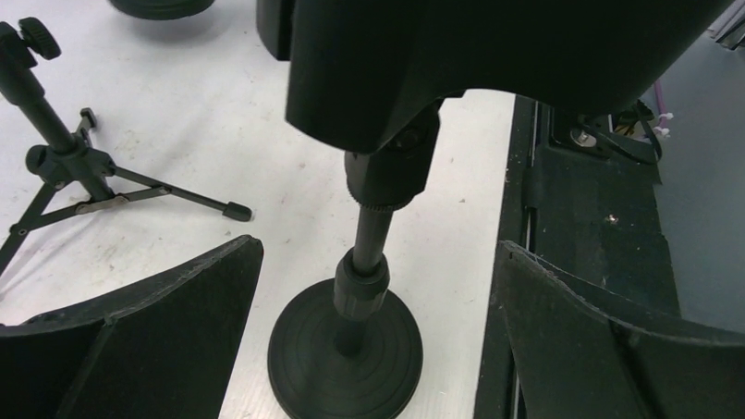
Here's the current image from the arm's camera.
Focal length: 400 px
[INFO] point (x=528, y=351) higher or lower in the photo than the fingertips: lower
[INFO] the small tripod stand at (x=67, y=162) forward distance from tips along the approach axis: 11 centimetres
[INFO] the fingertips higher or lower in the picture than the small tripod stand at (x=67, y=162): lower
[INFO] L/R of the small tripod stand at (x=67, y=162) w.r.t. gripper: left
